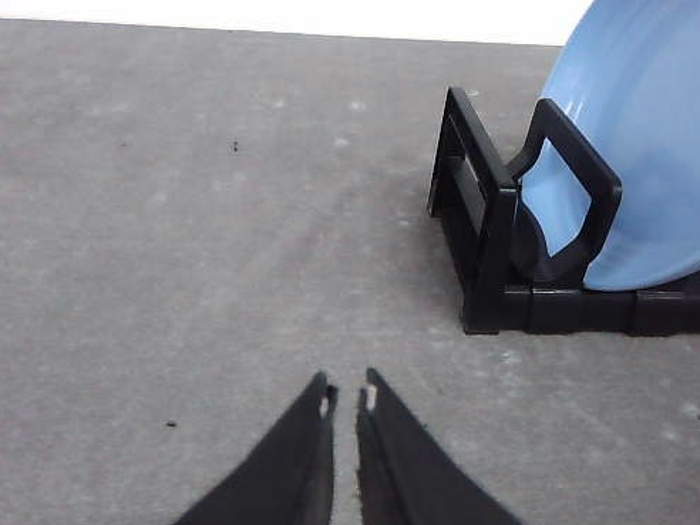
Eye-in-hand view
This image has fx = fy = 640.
Q: Let me know the depth of the spot at (x=164, y=464).
A: 24.2 cm
Q: Distance from camera: which is greater, the spot at (x=380, y=411) or the spot at (x=414, y=282)?
A: the spot at (x=414, y=282)
Q: quick check: the spot at (x=410, y=2) or the spot at (x=103, y=215) closer to cam?
A: the spot at (x=103, y=215)
Q: Work out how far the spot at (x=414, y=376) is from the camera's viewpoint.
A: 28.9 cm
Q: Depth of the spot at (x=642, y=231) from the viewer?
A: 32.3 cm
